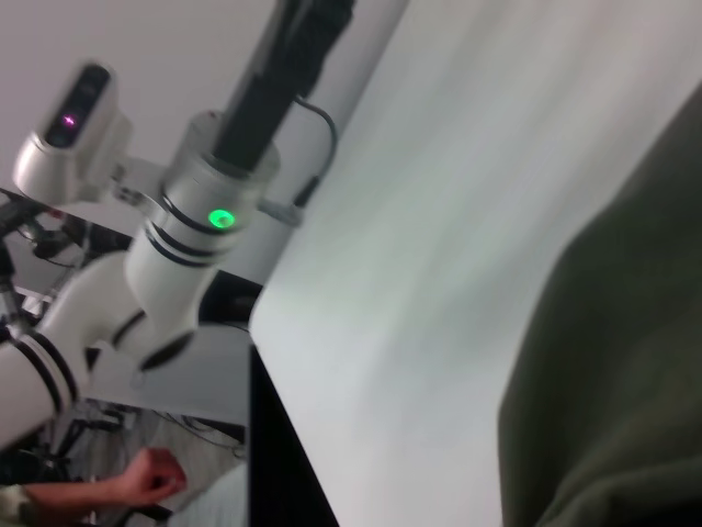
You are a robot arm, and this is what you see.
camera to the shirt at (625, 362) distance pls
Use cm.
about 33.2 cm
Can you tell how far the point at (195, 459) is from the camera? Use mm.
about 2378 mm
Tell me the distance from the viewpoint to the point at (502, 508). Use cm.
about 37.1 cm
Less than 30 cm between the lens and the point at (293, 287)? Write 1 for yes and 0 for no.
0
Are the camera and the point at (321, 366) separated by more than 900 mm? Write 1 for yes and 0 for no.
0
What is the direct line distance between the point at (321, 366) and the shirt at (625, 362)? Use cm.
about 33.0 cm
